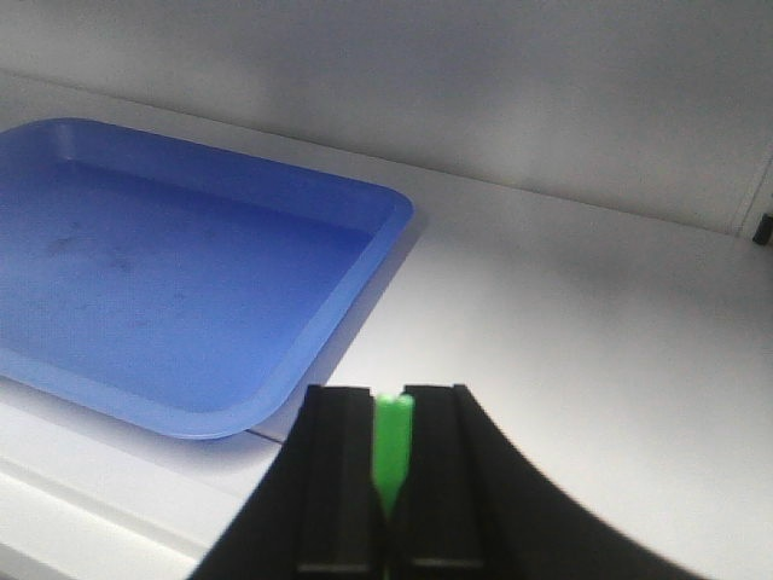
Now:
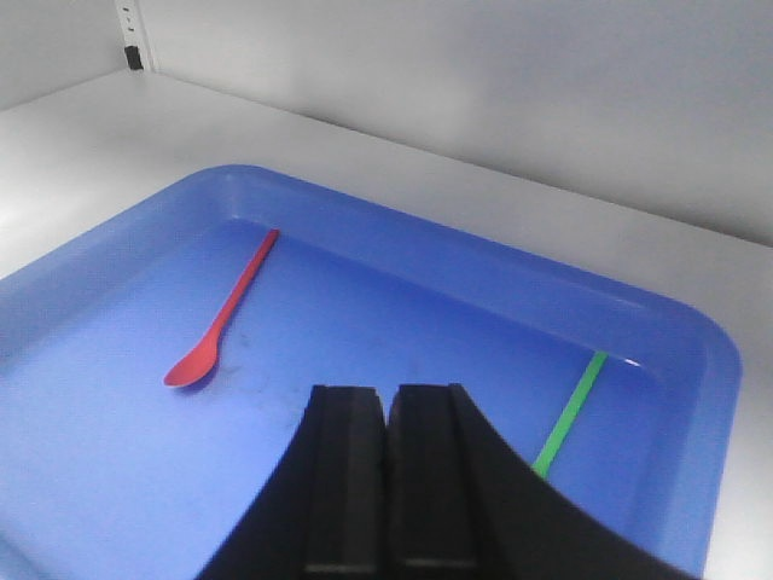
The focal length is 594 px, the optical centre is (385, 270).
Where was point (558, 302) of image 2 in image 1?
[311, 195]
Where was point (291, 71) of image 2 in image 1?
[118, 64]
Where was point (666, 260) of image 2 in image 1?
[397, 185]
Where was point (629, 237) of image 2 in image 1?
[376, 174]
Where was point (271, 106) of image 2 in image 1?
[100, 95]
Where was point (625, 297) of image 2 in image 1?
[351, 187]
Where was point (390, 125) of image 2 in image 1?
[204, 106]
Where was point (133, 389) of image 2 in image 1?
out of view
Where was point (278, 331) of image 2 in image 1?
[104, 220]
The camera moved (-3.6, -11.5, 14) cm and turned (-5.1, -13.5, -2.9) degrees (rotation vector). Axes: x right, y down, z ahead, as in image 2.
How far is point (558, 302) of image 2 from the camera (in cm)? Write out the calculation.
In image 1: (311, 195)
Lens distortion: small
Corrected for the turn = (311, 195) rotated by (5.1, 13.5, 2.9) degrees = (457, 140)
Parallax in y = 140 - 302 = -162 px
Pixels from centre = 140 - 270 = -130 px
Depth = (focal length × move down - pixels from centre × move ahead) / parallax = (594 × (-11.5) - (-130) × 14) / (-162) = (-6831 - (-1820)) / (-162) = -5011 / (-162) = 30.9 cm
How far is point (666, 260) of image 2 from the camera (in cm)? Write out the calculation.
In image 1: (397, 185)
Lens distortion: small
Corrected for the turn = (397, 185) rotated by (5.1, 13.5, 2.9) degrees = (548, 130)
Parallax in y = 130 - 260 = -130 px
Pixels from centre = 130 - 270 = -140 px
Depth = (focal length × move down - pixels from centre × move ahead) / parallax = (594 × (-11.5) - (-140) × 14) / (-130) = (-6831 - (-1960)) / (-130) = -4871 / (-130) = 37.5 cm
